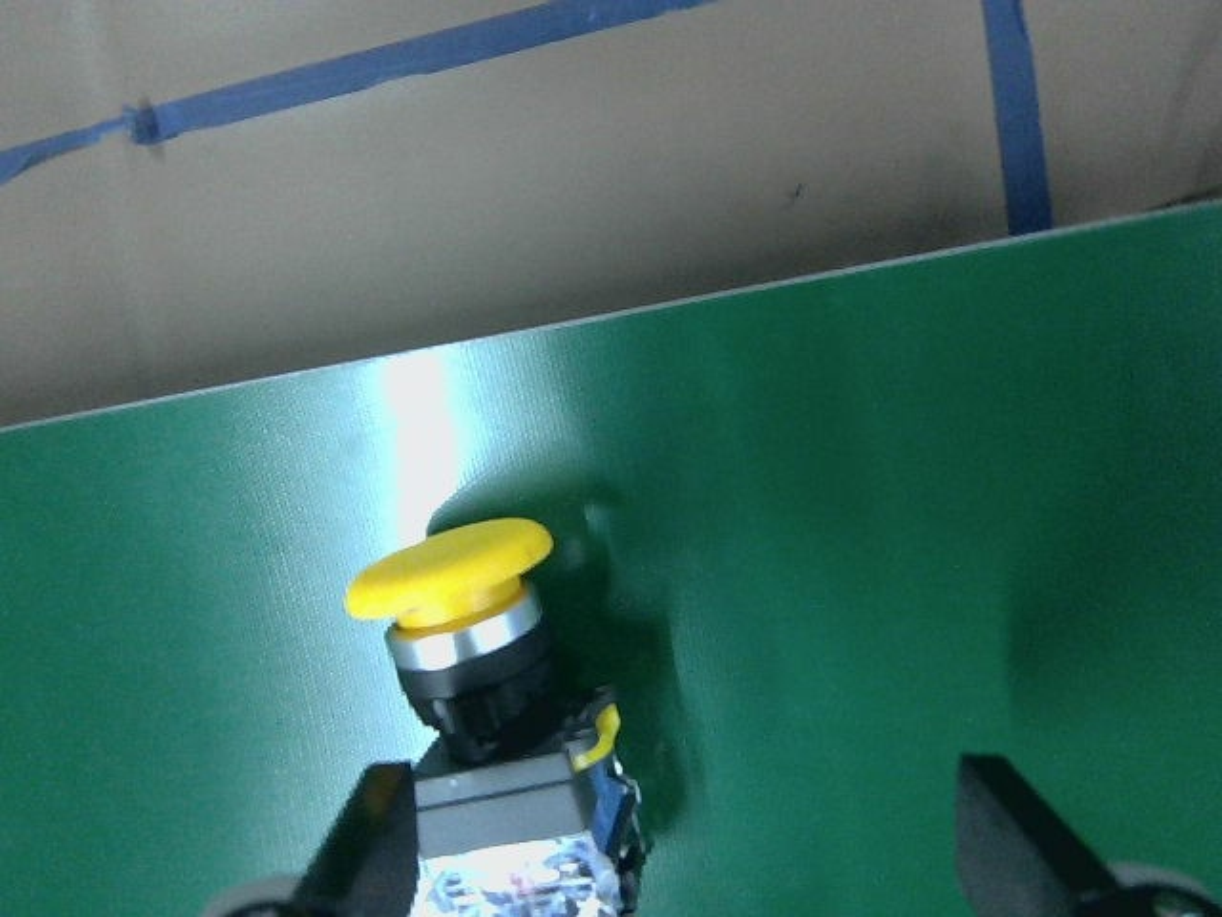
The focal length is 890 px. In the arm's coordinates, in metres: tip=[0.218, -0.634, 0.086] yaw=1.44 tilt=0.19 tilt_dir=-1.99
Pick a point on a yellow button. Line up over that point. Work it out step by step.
Yellow button: pixel (451, 581)
Where the gripper would land: (692, 735)
Gap right in the image ≈ -0.040 m
Gap up in the image ≈ 0.036 m
Image right, in the arm's axes = (cos(yaw), sin(yaw)) = (cos(1.44), sin(1.44)) = (0.130, 0.991)
Image up, in the arm's axes = (-sin(yaw), cos(yaw)) = (-0.991, 0.130)
Move = gap right * image right + gap up * image up = -0.040 * (0.130, 0.991) + 0.036 * (-0.991, 0.130) = (-0.041, -0.035) m
Target = tip + move = (0.218, -0.634) + (-0.041, -0.035) = (0.177, -0.669) m
Length of the move = sqrt((-0.041)^2 + (-0.035)^2) = 0.054 m
Lined up to begin with (within 0.02 m)? 0.054 >= 0.02, so no
